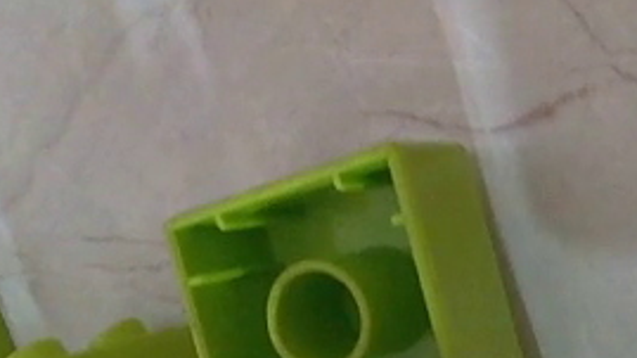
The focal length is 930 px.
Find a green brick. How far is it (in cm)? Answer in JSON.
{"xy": [316, 245], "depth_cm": 11.1}
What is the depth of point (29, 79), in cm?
14.8
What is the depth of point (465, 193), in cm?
10.5
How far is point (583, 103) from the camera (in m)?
0.11
